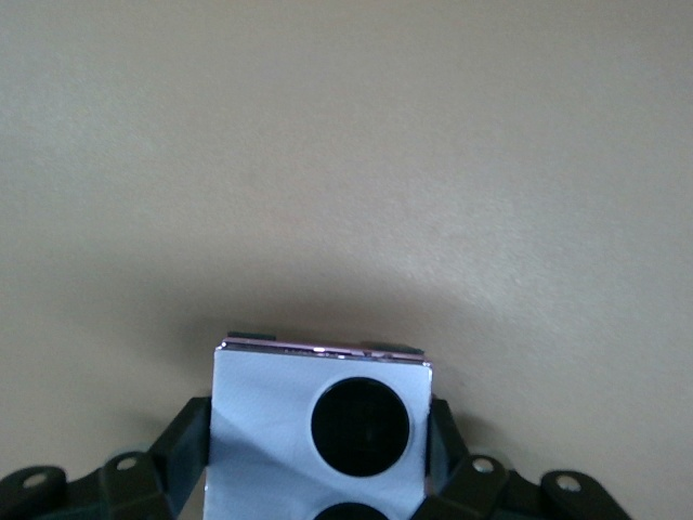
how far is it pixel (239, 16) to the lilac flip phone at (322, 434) about 16.5 cm
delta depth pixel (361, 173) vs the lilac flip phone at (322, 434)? about 2.4 cm
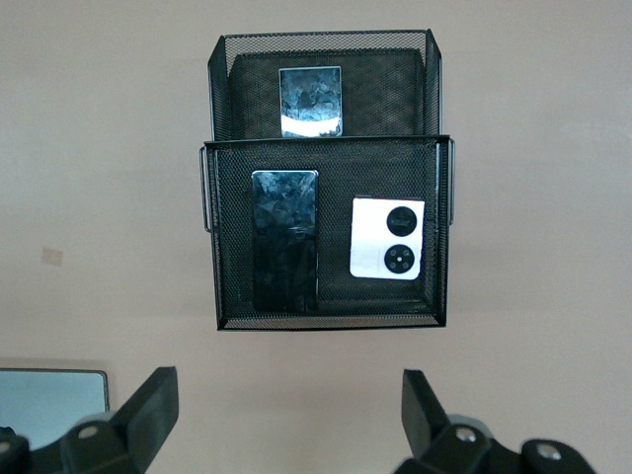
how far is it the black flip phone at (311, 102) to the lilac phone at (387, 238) about 18.4 cm
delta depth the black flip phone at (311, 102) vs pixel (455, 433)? about 34.2 cm
